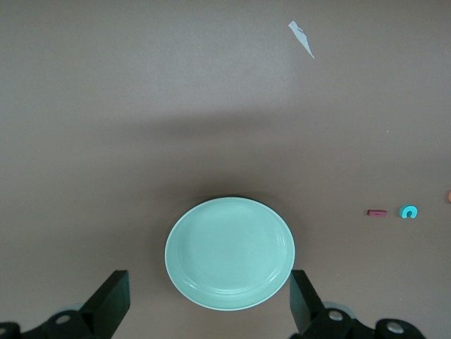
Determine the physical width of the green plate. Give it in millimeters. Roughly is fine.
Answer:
196 mm
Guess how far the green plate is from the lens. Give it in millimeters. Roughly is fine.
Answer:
434 mm
